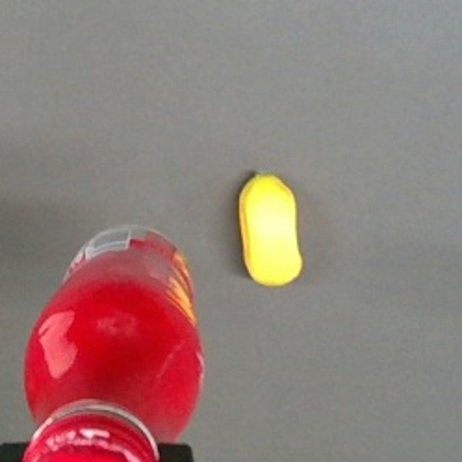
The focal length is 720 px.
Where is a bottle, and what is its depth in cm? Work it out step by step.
Location: (114, 351)
Endpoints: (26, 395), (194, 407)
Size in pixels = √((194 - 26)² + (407 - 395)²) = 168 px
Physical size ≈ 4.3 cm
Distance = focal length · physical size / size in pixels = 720 · 4.3 / 168 = 18.4 cm
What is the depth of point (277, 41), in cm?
51.4
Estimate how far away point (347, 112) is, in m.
0.53
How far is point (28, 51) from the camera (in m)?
0.52
